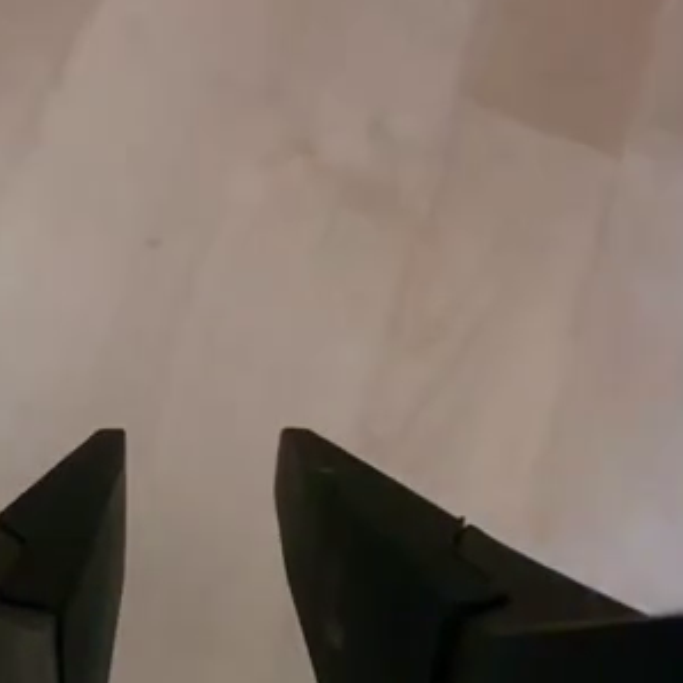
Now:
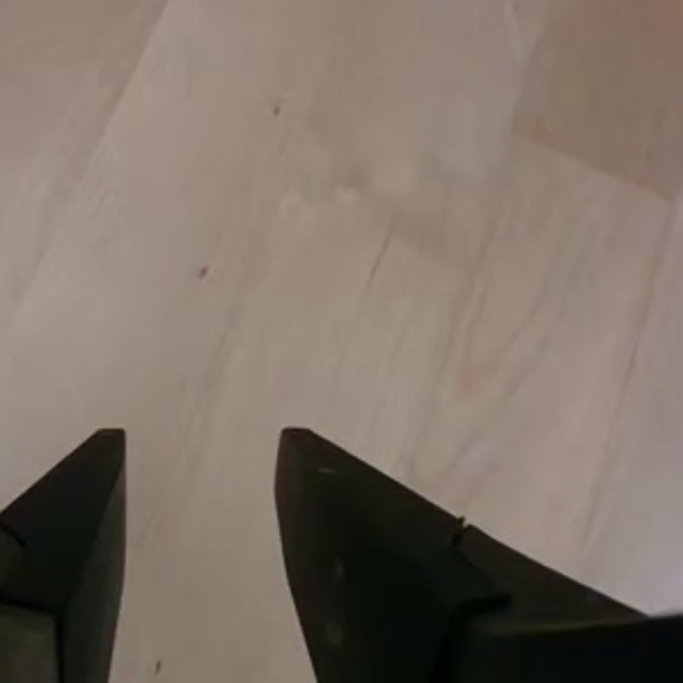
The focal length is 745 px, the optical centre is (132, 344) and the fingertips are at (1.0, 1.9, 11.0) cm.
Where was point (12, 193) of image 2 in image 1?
out of view
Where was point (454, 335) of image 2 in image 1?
[405, 301]
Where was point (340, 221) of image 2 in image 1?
[289, 190]
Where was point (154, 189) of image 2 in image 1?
[103, 162]
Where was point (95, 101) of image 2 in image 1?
[43, 76]
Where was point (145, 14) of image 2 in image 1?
out of view
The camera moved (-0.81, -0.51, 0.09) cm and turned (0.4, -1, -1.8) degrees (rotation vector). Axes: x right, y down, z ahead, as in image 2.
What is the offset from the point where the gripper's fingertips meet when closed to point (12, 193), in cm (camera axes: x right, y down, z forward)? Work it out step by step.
Same point in image 1: out of view, so can't triangulate
Depth ≈ 17.8 cm
Right of the camera = (x - centre x) × depth / focal length = (12 - 132) × 17.8 / 745 = -2.9 cm
Down from the camera = (y - centre y) × depth / focal length = (193 - 344) × 17.8 / 745 = -3.6 cm
Offset = (right, down, depth) - fingertips = (-2.9, -3.6, 17.8) - (1.0, 1.9, 11.0) = (-3.9, -5.5, 6.8) cm
Between the fingers? no
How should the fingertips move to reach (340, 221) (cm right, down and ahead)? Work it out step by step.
Same point in image 1: (289, 190)
Lens distortion: small
Without the rotation = (289, 190) rotated by (-0.4, 1, 1.8) degrees = (307, 200)
Shift in x = 307 - 340 = -33 px
Pixels from centre = 307 - 132 = 175 px
Depth = (focal length × move right - pixels from centre × move ahead) / shift = (745 × (-0.81) - 175 × 0.09) / (-33) = (-603.45 - 15.75) / (-33) = -619.2 / (-33) = 18.8 cm
Right of the camera = (x - centre x) × depth / focal length = (340 - 132) × 18.8 / 745 = 5.2 cm
Down from the camera = (y - centre y) × depth / focal length = (221 - 344) × 18.8 / 745 = -3.1 cm
Offset = (right, down, depth) - fingertips = (5.2, -3.1, 18.8) - (1.0, 1.9, 11.0) = (4.2, -5.0, 7.8) cm
Between the fingers? no
